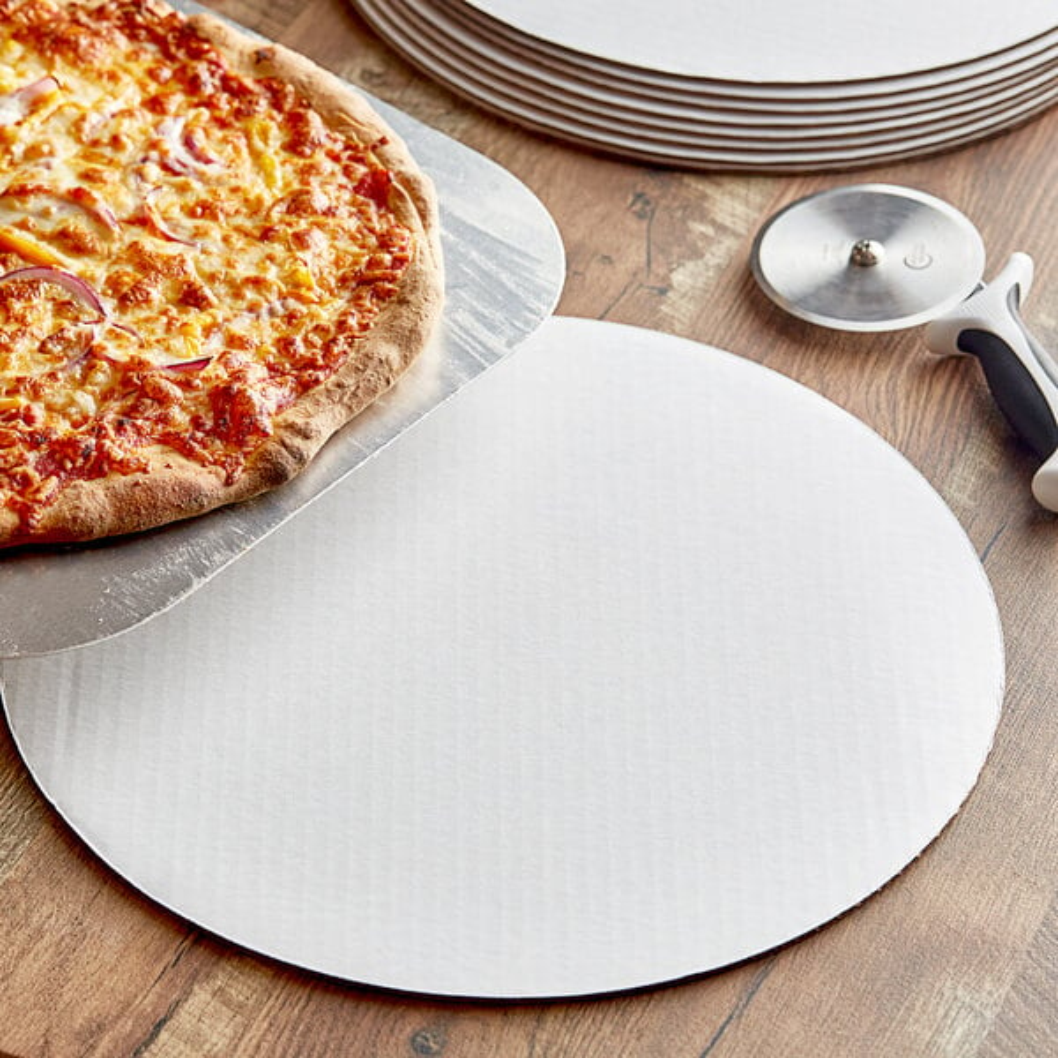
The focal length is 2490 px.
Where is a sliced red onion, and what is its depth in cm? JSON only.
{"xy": [182, 149], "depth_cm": 98.7}
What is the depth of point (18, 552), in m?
0.864
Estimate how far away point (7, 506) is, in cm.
86.3
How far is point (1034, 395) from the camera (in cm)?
95.8
